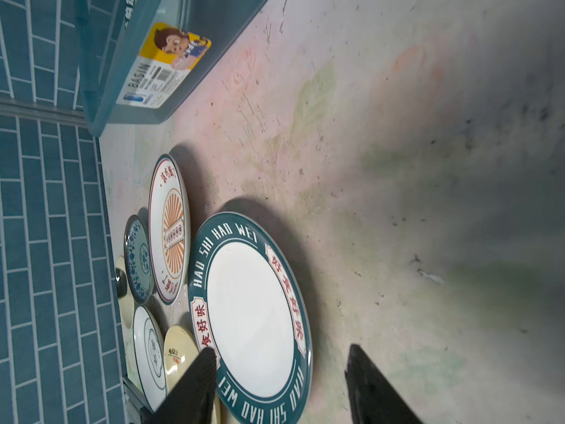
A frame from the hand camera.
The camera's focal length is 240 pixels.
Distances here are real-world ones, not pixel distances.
A straight line from point (x=262, y=231) to point (x=12, y=308) would be 755 mm long.
distance from point (x=504, y=190) to point (x=154, y=350) is roughly 520 mm
Point (x=106, y=379) appears at a camera distance of 631 mm.
Point (x=154, y=350) appears at a camera distance of 423 mm.
